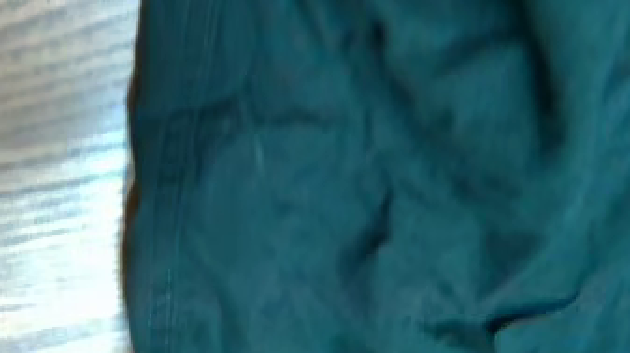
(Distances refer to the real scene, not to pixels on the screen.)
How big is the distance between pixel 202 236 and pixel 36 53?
8.0 cm

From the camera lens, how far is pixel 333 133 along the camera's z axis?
19.8 cm

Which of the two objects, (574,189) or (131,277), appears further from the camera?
(574,189)

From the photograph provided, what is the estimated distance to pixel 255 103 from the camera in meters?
0.183

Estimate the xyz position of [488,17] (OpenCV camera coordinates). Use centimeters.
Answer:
(5.3, -4.9, 19.3)

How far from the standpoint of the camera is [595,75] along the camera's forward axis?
0.211 meters

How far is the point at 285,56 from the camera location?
178 millimetres

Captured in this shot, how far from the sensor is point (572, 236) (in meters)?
0.265

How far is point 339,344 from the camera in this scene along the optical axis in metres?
0.254

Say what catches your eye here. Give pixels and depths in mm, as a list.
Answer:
- shorts (434, 116): 206 mm

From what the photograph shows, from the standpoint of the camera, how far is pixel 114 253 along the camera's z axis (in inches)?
7.76

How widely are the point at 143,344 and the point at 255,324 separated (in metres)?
0.043

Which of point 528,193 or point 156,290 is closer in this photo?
point 156,290

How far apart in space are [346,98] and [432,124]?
3.3 cm

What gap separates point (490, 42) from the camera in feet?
0.648

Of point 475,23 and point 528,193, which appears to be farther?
point 528,193

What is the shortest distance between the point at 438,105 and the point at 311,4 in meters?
0.057

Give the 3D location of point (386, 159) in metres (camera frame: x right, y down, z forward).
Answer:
(0.024, -0.006, 0.211)
